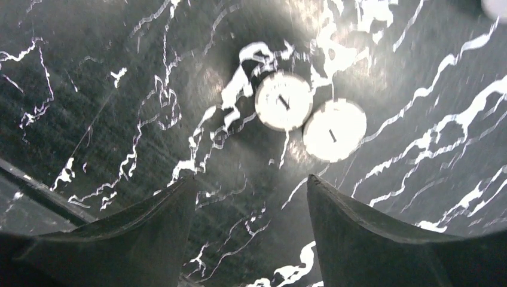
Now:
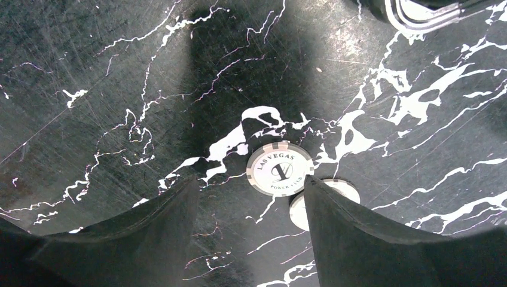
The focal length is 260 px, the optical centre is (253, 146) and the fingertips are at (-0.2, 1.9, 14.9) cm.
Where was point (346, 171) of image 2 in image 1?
[342, 89]
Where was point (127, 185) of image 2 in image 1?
[165, 150]
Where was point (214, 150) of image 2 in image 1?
[226, 97]
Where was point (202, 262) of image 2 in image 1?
[242, 228]
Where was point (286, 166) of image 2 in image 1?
[287, 95]
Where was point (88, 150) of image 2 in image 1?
[132, 123]
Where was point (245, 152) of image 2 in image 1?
[251, 93]
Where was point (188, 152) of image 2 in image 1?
[206, 104]
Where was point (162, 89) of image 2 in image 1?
[177, 53]
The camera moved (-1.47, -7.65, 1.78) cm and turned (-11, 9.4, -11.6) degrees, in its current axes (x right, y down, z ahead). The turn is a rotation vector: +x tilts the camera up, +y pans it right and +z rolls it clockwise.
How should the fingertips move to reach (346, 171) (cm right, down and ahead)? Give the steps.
In image 1: (342, 89)
Lens distortion: small
With the camera's turn undone = (342, 89) rotated by (11, -9.4, 11.6) degrees = (315, 53)
Parallax in y = 53 - 171 = -118 px
Pixels from centre = 53 - 146 = -93 px
Depth = (focal length * move down - pixels from centre * move ahead) / parallax = (260 * (-7.65) - (-93) * 1.78) / (-118) = (-1989 - (-165.54)) / (-118) = -1823.46 / (-118) = 15.5 cm
Right of the camera = (x - centre x) * depth / focal length = (346 - 253) * 15.5 / 260 = 5.5 cm
Down from the camera = (y - centre y) * depth / focal length = (171 - 146) * 15.5 / 260 = 1.5 cm
Offset = (right, down, depth) - fingertips = (5.5, 1.5, 15.5) - (-0.2, 1.9, 14.9) = (5.7, -0.4, 0.6) cm
If I closed now, would that point be between the fingertips? no
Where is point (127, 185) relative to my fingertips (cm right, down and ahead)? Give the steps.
In image 1: (165, 150)
Lens distortion: small
With the camera's turn undone = (165, 150) rotated by (11, -9.4, 11.6) degrees = (118, 74)
Parallax in y = 74 - 185 = -111 px
Pixels from centre = 74 - 146 = -72 px
Depth = (focal length * move down - pixels from centre * move ahead) / parallax = (260 * (-7.65) - (-72) * 1.78) / (-111) = (-1989 - (-128.16)) / (-111) = -1860.84 / (-111) = 16.8 cm
Right of the camera: about -8.3 cm
Down from the camera: about 2.5 cm
Offset = (right, down, depth) - fingertips = (-8.3, 2.5, 16.8) - (-0.2, 1.9, 14.9) = (-8.1, 0.6, 1.9) cm
If I closed now, would that point be between the fingertips? no
